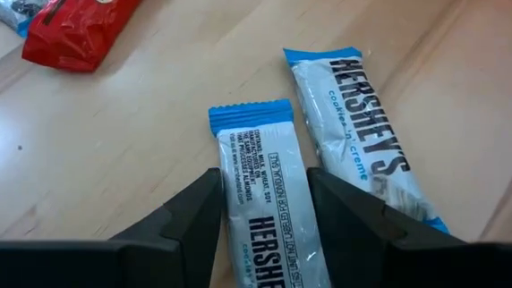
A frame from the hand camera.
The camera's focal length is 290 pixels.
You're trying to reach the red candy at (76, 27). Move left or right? left
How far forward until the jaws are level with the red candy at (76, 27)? 4.5 cm
